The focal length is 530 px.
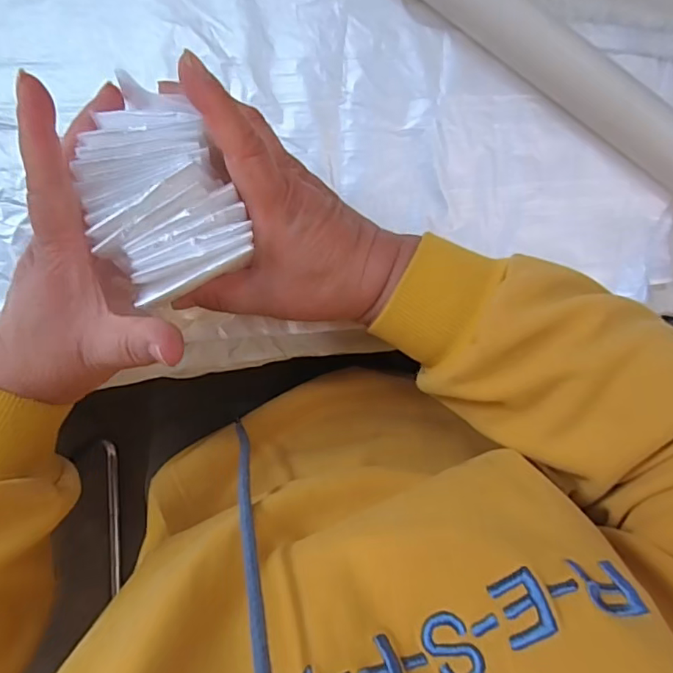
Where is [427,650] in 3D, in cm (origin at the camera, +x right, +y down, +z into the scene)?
(3.4, 11.6, 20.1)

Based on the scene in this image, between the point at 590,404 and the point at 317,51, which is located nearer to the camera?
the point at 590,404

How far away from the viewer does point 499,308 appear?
27.7cm

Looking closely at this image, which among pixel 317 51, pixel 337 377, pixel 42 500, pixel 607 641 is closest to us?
pixel 607 641

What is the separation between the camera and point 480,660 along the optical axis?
19.2 cm

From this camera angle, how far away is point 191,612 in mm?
216

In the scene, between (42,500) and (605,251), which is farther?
(605,251)

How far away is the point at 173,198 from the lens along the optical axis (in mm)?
256

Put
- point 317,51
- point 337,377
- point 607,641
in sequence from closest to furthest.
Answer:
point 607,641 → point 317,51 → point 337,377

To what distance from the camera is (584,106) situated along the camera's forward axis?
0.365 meters

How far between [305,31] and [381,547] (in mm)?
323

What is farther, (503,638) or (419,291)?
(419,291)

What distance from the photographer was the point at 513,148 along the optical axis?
0.372 meters

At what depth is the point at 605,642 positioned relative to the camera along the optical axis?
0.565 feet

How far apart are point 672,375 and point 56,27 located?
0.407m

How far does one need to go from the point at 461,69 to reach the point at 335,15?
3.71 inches

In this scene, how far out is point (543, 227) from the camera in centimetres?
37.9

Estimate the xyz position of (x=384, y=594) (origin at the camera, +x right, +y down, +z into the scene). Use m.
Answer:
(0.019, 0.102, 0.214)

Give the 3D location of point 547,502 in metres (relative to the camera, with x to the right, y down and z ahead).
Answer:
(0.093, 0.073, 0.239)

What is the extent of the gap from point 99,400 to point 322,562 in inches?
31.27

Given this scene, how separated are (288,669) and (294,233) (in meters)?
0.193

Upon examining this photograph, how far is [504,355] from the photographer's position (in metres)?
0.276

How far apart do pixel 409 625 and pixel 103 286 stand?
208 mm
